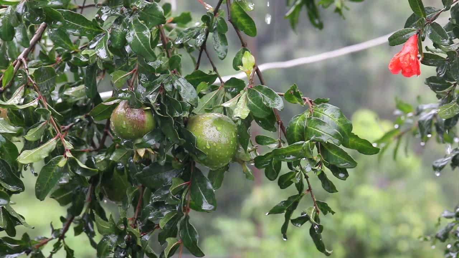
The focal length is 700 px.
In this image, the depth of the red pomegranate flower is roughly 34.1 inches.
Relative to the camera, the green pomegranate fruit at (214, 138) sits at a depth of 34.4 inches.
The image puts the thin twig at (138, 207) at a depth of 37.7 inches.
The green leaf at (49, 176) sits 33.7 inches from the camera.
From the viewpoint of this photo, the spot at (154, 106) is 33.6 inches away.
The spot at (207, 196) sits 34.6 inches from the camera.
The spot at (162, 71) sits 34.2 inches from the camera.
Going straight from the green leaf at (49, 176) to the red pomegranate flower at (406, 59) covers 18.2 inches.
